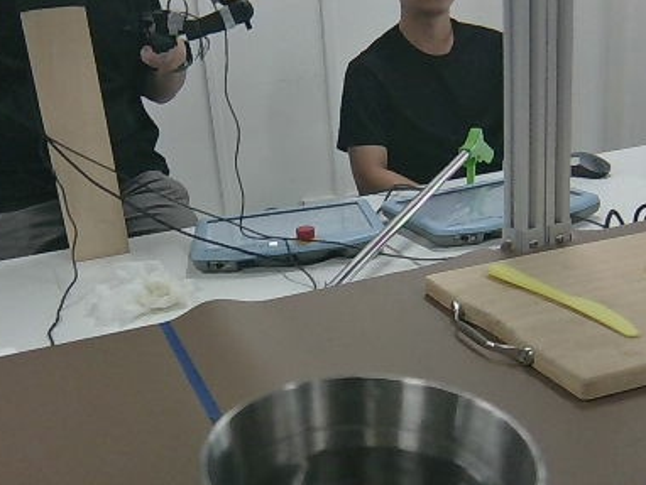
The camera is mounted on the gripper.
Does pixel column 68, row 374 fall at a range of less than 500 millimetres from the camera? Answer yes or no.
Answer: No.
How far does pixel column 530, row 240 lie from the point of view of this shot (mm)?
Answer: Roughly 807 millimetres from the viewpoint.
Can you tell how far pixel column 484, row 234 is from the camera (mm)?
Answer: 1183 millimetres.
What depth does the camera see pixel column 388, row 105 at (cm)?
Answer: 194 centimetres from the camera.
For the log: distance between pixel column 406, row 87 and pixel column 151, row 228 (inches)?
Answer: roughly 31 inches
